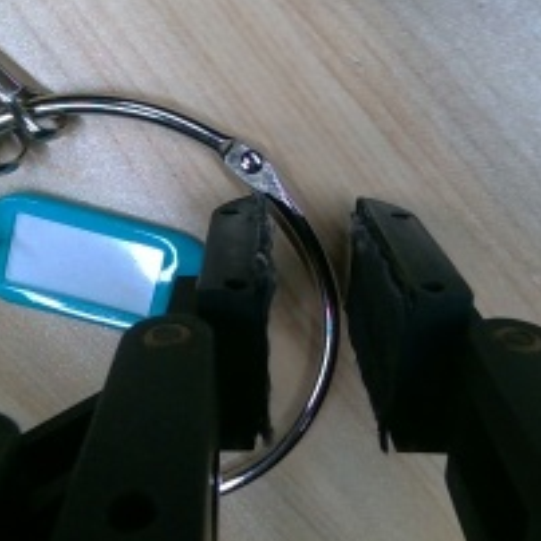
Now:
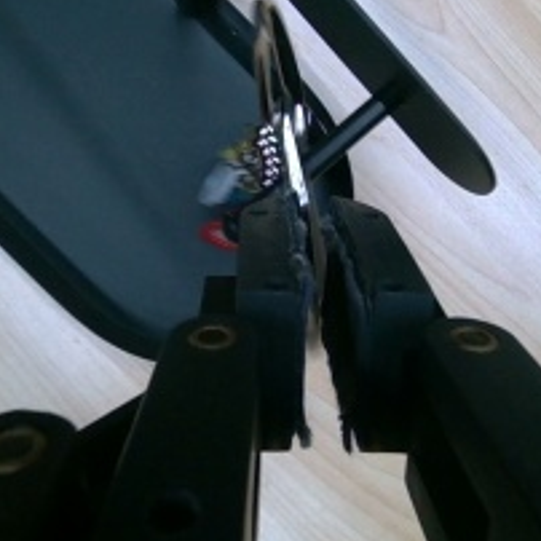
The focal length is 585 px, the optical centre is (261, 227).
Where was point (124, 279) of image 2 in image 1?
out of view
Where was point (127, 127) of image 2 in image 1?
out of view
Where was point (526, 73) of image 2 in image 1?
out of view
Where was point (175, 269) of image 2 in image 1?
out of view
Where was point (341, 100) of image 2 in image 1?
out of view
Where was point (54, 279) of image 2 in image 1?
out of view
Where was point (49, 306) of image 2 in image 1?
out of view
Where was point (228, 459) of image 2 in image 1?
on the gripper
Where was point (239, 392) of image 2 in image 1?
on the gripper
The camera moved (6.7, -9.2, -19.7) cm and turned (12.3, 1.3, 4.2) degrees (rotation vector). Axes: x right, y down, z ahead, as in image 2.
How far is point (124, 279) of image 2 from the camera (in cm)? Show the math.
Match in image 1: out of view, so can't triangulate
Depth: about 30.6 cm
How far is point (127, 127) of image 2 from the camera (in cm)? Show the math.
Match in image 1: out of view, so can't triangulate
Depth: about 30.2 cm
